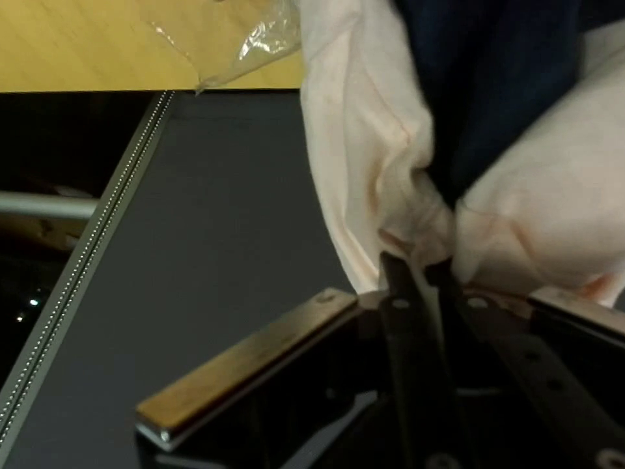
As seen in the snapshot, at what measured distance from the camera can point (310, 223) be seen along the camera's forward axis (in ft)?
1.90

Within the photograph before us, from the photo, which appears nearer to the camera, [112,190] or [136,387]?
[136,387]

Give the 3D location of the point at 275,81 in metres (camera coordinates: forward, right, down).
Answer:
(0.642, -0.050, -0.205)

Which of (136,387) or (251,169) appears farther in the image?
(251,169)

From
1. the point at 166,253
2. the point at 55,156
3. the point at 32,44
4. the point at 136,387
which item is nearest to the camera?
the point at 136,387

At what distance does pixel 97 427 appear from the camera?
20.47 inches

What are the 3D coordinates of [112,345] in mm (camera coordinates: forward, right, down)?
(564, -231, 129)

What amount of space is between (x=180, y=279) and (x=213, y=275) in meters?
0.04

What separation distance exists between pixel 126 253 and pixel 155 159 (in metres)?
0.15

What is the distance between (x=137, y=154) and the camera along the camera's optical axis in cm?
71.6

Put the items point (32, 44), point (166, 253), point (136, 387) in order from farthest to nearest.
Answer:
point (32, 44)
point (166, 253)
point (136, 387)

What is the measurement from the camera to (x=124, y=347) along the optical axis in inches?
21.99

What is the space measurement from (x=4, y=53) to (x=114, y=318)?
1.533 feet

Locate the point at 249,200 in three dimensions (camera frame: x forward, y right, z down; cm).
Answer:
(61.9, -8.1, -4.3)

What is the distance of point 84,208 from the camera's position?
751 mm

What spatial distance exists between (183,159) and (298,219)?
0.21m

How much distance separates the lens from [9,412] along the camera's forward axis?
548mm

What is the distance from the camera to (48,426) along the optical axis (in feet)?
1.75

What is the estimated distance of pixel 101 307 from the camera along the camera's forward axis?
0.59m

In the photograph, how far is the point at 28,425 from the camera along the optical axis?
0.54m

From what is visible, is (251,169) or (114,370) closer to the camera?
(114,370)

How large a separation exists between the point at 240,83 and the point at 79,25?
221mm

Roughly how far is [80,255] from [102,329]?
0.382ft
